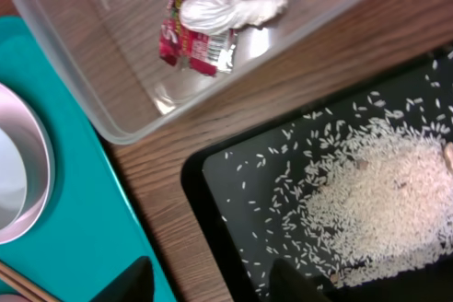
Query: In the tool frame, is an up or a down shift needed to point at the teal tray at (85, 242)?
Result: Down
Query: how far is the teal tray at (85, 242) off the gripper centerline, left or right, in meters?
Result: Left 0.142 m
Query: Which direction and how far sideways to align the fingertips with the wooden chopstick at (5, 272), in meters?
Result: Left 0.249 m
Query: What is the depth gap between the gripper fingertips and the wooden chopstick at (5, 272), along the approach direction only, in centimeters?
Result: 19.7 cm
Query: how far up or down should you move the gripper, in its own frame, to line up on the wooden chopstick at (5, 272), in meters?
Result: Down 0.197 m
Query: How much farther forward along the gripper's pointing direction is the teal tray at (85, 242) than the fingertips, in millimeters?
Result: 195 mm
